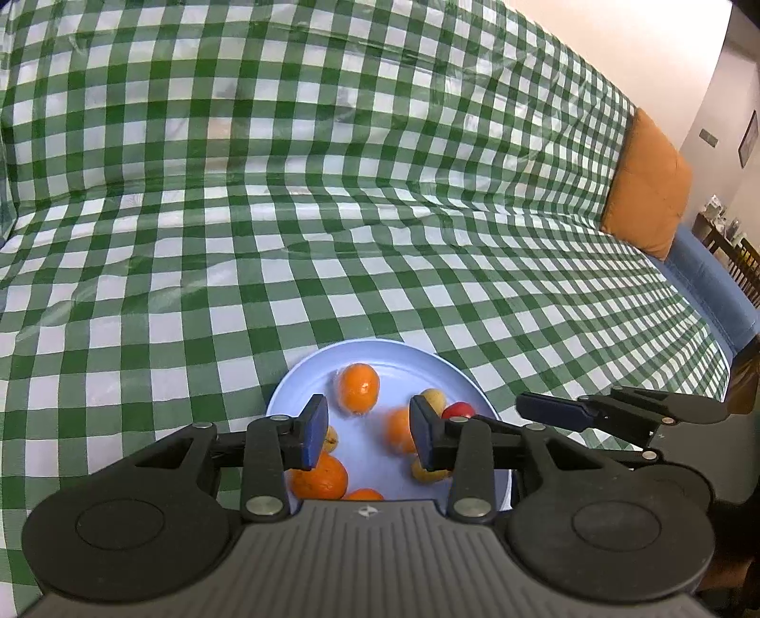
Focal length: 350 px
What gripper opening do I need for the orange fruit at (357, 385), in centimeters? 3.4 cm.
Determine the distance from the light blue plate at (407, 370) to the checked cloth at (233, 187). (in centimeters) 35.8 cm.
